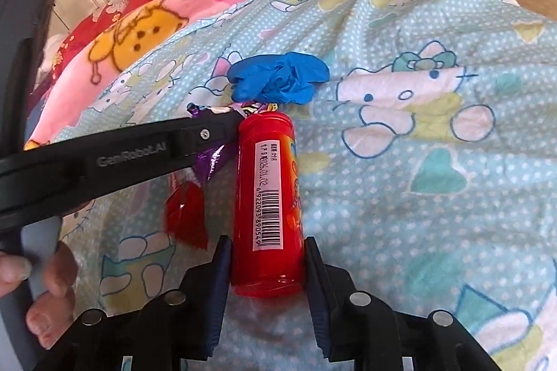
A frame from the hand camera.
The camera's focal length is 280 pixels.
- what is distance of the smooth red plastic tube to the camera
[cm]
- The depth is 12 centimetres.
- Work out how far the dotted quilt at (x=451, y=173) is from the camera's viewpoint. [cm]
- Maybe 11 centimetres.
- Hey, how wide's the smooth red plastic tube (cm)?
- About 3 centimetres.
